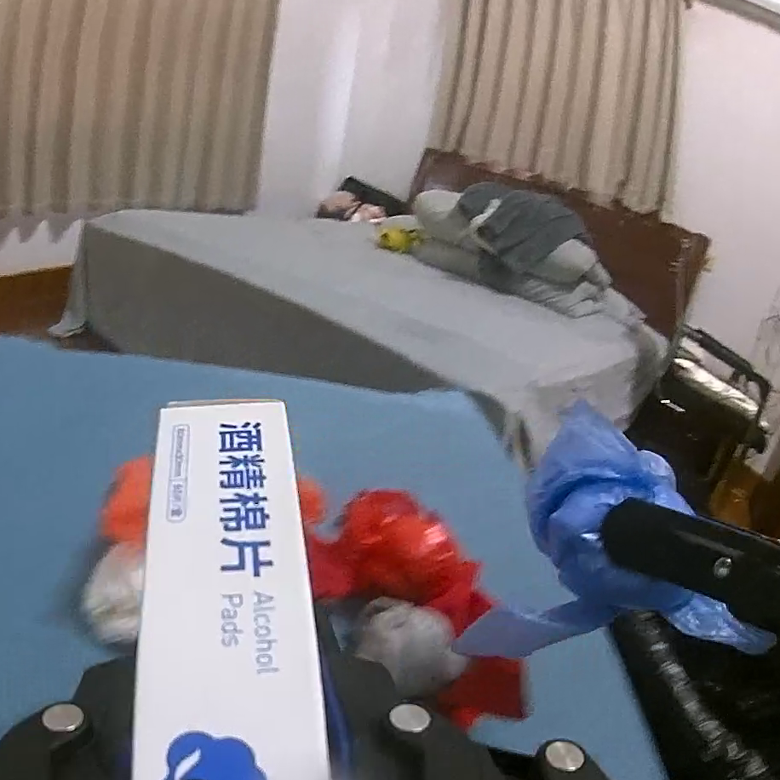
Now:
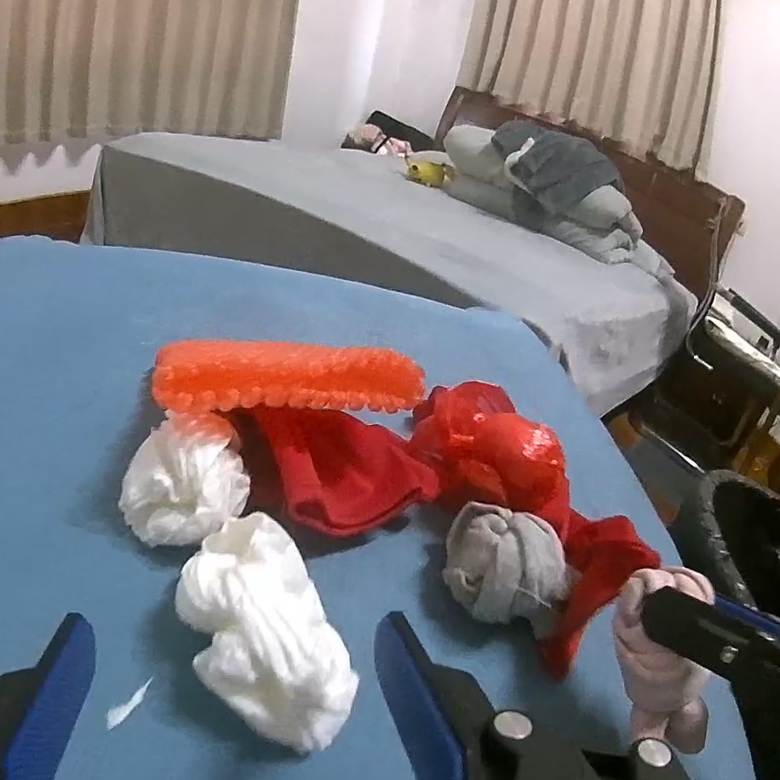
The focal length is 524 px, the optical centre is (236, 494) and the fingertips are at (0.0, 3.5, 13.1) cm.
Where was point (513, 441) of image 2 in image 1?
[410, 542]
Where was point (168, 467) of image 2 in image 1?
[121, 583]
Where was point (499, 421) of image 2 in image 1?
[398, 525]
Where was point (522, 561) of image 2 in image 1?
[413, 651]
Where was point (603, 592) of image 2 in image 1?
[485, 672]
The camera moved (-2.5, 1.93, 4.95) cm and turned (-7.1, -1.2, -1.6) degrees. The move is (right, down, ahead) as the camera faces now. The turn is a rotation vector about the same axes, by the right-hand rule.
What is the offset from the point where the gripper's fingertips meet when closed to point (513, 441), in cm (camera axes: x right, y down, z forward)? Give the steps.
Same point in image 1: (410, 542)
Lens distortion: too large to triangulate
Depth ~ 19.9 cm
Right of the camera ~ 11.8 cm
Down from the camera ~ -2.2 cm
Offset = (right, down, depth) - fingertips = (11.8, -2.2, 19.9) - (0.0, 3.5, 13.1) = (11.8, -5.7, 6.8) cm
If I closed now, would that point be between the fingertips? no
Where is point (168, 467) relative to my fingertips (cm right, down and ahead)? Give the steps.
Same point in image 1: (121, 583)
Lens distortion: small
Corrected for the turn = (121, 583) rotated by (7.1, 1.2, 1.6) degrees = (132, 514)
Shift in y = 514 - 467 = 47 px
Pixels from centre = 514 - 494 = 20 px
Depth = (focal length * move down - pixels from centre * move ahead) / shift = (524 * 1.93 - 20 * 4.95) / 47 = (1011.32 - 99) / 47 = 912.32 / 47 = 19.4 cm
Right of the camera = (x - centre x) * depth / focal length = (168 - 236) * 19.4 / 524 = -2.5 cm
Down from the camera = (y - centre y) * depth / focal length = (467 - 494) * 19.4 / 524 = -1.0 cm
Offset = (right, down, depth) - fingertips = (-2.5, -1.0, 19.4) - (0.0, 3.5, 13.1) = (-2.5, -4.5, 6.3) cm
If I closed now, would that point be between the fingertips? no
